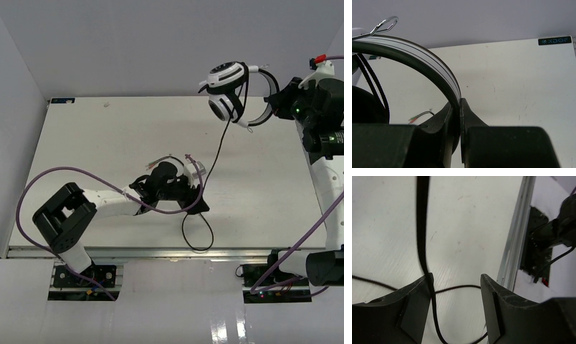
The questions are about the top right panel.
farther from viewpoint the point at (x=516, y=30) vs the point at (x=359, y=76):
point at (x=359, y=76)
the point at (x=504, y=27) distance from the small dark label at (x=556, y=41) (m):
0.210
the small dark label at (x=556, y=41) camera depth (m):
0.530
depth to the point at (x=504, y=27) (m):
0.543
farther from camera (the point at (x=410, y=119) vs the point at (x=515, y=83)):
point at (x=410, y=119)
camera range to the point at (x=521, y=28) (m):
0.530
